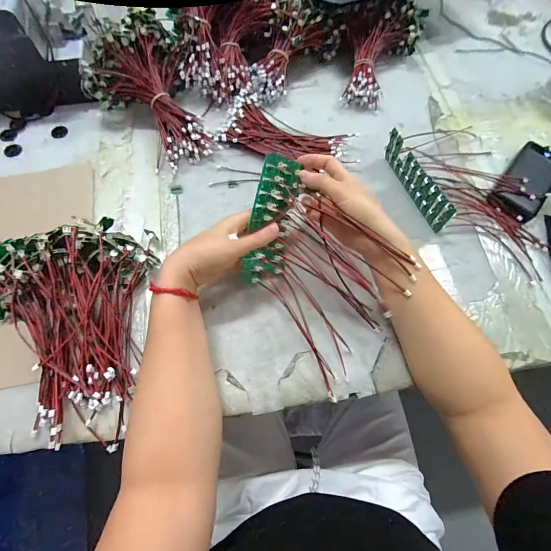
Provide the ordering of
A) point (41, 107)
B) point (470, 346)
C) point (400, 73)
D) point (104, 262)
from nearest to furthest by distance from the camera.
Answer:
1. point (470, 346)
2. point (104, 262)
3. point (41, 107)
4. point (400, 73)

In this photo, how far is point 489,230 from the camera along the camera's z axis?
18.43 inches

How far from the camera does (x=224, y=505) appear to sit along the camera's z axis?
18.24 inches

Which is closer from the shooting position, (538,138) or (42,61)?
(42,61)

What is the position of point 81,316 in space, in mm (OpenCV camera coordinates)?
(-231, 49, 376)

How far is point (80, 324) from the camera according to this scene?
373mm

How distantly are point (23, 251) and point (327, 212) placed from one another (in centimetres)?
36.3

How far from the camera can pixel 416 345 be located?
0.356 meters

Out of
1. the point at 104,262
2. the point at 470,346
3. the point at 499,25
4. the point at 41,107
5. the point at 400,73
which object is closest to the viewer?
the point at 470,346

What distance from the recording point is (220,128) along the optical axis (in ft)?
1.694

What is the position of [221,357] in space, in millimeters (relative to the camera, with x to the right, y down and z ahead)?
(-66, 102, 386)

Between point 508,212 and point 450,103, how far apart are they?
249 mm

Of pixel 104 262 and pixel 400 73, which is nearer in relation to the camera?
pixel 104 262

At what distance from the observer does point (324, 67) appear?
0.599m

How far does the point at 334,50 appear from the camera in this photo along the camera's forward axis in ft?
1.948

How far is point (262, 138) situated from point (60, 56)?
1.081 ft

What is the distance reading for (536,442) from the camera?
0.288 metres

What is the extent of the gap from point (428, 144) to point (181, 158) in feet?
1.398

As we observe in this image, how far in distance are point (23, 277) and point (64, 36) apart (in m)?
0.394

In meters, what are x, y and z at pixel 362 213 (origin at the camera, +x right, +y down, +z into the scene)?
(0.102, -0.072, 0.358)

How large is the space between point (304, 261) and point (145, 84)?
0.369m

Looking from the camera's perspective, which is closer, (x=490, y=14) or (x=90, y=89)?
(x=90, y=89)

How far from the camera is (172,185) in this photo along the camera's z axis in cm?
49.0
